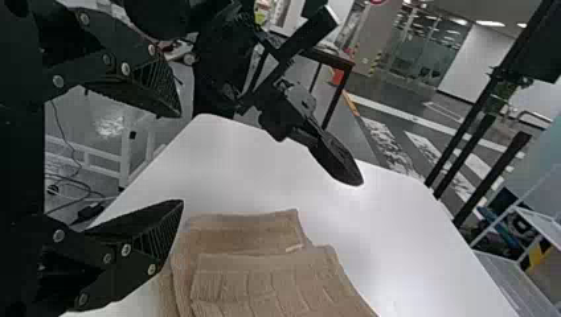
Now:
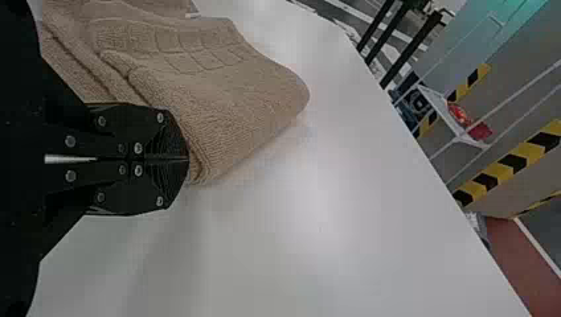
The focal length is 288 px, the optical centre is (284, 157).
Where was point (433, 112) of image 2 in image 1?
[543, 239]
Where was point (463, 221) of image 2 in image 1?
out of view
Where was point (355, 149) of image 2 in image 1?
out of view
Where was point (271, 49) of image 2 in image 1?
[358, 237]
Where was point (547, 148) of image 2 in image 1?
out of view
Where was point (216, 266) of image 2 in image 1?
out of view
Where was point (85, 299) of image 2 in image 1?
out of view
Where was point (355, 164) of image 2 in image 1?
out of view
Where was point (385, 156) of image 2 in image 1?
out of view
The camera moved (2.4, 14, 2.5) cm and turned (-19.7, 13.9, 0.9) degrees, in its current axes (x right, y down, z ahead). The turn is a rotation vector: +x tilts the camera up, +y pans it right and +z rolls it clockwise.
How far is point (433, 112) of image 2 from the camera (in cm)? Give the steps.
In image 1: (543, 239)
Lens distortion: small
With the camera's turn undone = (543, 239) rotated by (19.7, -13.9, -0.9) degrees = (432, 130)
Parallax in y = 130 - 112 = 18 px
Pixels from centre = 130 - 157 = -27 px
Depth = (focal length · move down - pixels from centre · move ahead) / parallax = (288 · 14 - (-27) · 2.5) / 18 = (4032 - (-67.5)) / 18 = 4099.5 / 18 = 227.8 cm
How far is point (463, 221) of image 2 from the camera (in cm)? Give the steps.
In image 1: out of view, so can't triangulate
Depth by eye ≈ 36.5 cm
